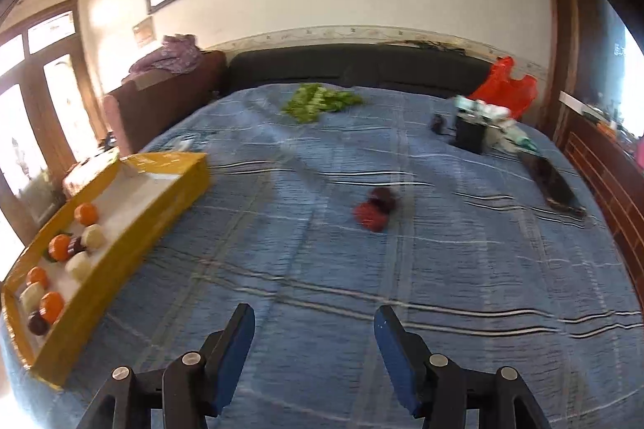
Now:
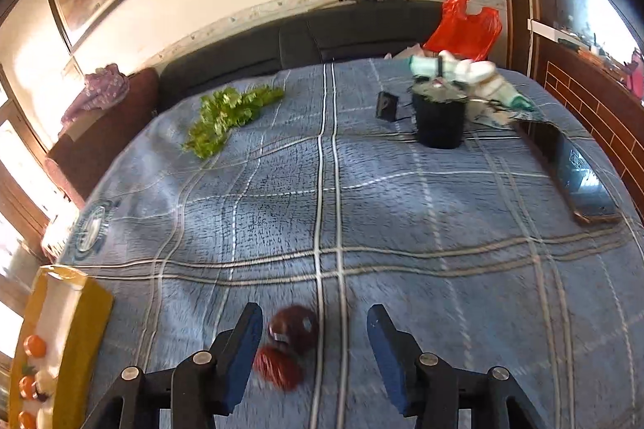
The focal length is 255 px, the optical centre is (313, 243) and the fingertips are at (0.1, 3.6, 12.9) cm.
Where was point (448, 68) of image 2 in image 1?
[480, 108]
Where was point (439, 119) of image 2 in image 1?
[469, 137]
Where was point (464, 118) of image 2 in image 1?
[484, 141]
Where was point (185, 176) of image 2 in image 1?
[288, 127]
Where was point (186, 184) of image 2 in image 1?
[294, 130]
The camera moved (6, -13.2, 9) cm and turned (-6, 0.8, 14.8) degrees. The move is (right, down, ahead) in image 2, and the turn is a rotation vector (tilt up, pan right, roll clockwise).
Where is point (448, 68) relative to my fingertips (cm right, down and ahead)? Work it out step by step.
Match in image 1: (480, 108)
Lens distortion: too large to triangulate
Depth ≈ 18.8 cm
Right of the camera ≈ 13.8 cm
Down from the camera ≈ -17.9 cm
Offset = (right, down, depth) - fingertips = (13.8, -17.9, 18.8) - (0.1, 3.6, 12.9) = (13.7, -21.5, 5.9) cm
Between the fingers? no
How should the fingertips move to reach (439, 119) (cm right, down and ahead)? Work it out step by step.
Match in image 1: (469, 137)
Lens distortion: too large to triangulate
Depth ≈ 19.2 cm
Right of the camera ≈ 11.6 cm
Down from the camera ≈ -11.3 cm
Offset = (right, down, depth) - fingertips = (11.6, -11.3, 19.2) - (0.1, 3.6, 12.9) = (11.5, -14.9, 6.3) cm
Between the fingers? no
